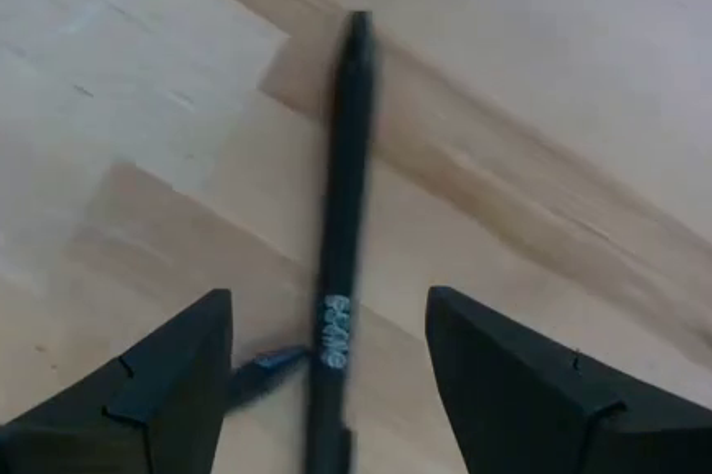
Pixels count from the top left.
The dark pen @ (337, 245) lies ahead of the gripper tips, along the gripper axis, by 0.9 inches.
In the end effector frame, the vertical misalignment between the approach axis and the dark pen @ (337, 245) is 0.3 inches up.
